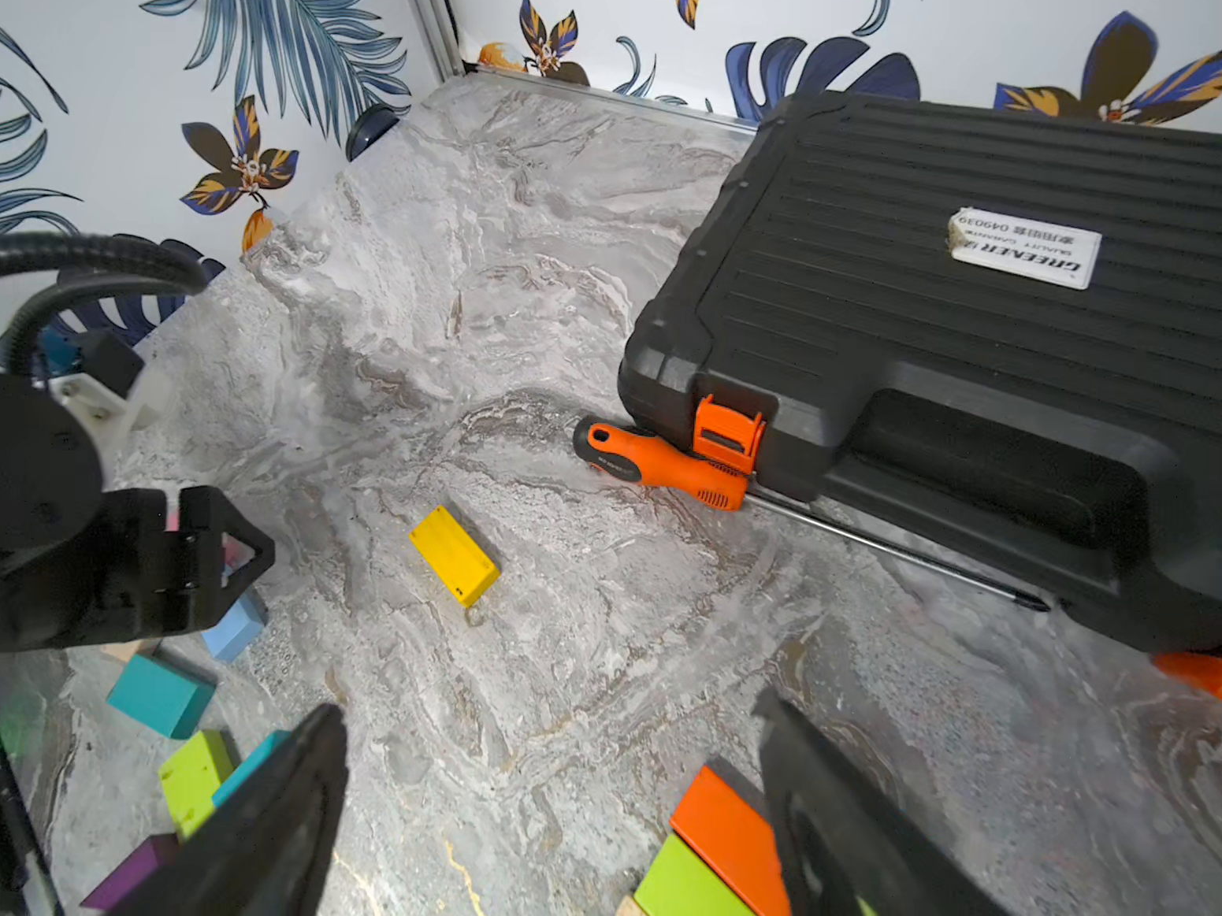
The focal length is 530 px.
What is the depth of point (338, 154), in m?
0.656
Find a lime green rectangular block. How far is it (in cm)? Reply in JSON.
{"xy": [681, 888], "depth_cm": 22.9}
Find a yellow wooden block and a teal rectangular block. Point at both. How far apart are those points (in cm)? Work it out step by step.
Yellow wooden block: at (461, 563), depth ≈ 32.6 cm
Teal rectangular block: at (156, 694), depth ≈ 32.2 cm
Offset in the image plane ≈ 19.9 cm
Depth offset = 32.6 − 32.2 = 0.4 cm
Straight-line distance = √(offset in the image plane² + depth offset²) = √(19.9² + 0.4²) = 19.9 cm
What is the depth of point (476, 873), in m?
0.257
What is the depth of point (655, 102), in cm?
57.1
